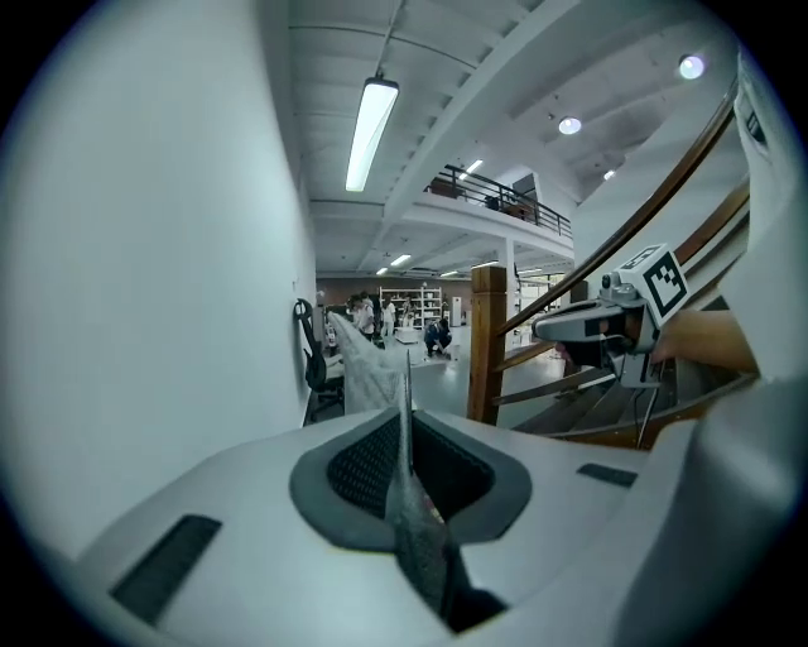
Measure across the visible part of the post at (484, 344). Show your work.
Physical size ≈ 19.7 cm
Endpoints: (471, 344), (504, 345)
Size in pixels = sqrt((504 - 471)^2 + (345 - 344)^2) = 33 px
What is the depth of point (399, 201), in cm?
220.4
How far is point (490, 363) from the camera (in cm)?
105.1
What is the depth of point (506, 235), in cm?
338.1
